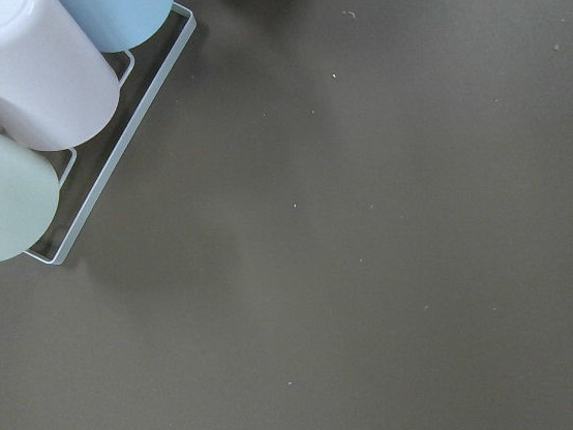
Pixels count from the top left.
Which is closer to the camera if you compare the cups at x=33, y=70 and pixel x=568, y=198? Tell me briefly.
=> It's the cups at x=33, y=70.
